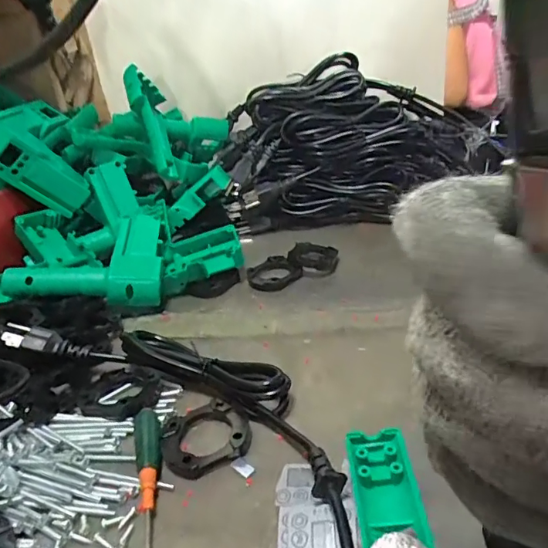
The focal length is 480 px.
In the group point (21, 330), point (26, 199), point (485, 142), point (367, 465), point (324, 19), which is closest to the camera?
point (367, 465)

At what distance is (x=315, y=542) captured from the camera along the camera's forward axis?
0.256 meters

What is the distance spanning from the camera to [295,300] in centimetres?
47.1

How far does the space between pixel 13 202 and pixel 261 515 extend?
44.6 centimetres

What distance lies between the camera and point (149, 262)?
48.6 cm

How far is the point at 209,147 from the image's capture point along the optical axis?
2.205 feet

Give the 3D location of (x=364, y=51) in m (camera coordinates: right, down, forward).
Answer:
(0.204, -0.501, 1.087)

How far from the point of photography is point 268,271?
1.725 feet

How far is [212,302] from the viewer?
1.617 ft

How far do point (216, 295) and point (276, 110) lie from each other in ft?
0.913

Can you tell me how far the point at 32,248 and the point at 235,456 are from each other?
358mm

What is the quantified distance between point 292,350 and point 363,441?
0.132 meters

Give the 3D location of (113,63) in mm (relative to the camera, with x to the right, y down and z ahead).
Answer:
(-231, -302, 694)

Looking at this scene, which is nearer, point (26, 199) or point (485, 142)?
point (26, 199)

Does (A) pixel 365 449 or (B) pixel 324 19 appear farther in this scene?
(B) pixel 324 19

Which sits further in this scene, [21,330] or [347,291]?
[347,291]

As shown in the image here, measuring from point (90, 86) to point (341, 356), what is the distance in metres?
0.571

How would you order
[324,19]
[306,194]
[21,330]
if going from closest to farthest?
1. [21,330]
2. [306,194]
3. [324,19]

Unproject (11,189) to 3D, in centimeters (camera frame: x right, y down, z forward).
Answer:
(-29.0, -9.4, 53.6)

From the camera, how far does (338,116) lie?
61.0cm

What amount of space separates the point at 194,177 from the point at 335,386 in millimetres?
387

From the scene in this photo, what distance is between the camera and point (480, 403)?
0.334ft

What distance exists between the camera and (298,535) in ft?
0.856
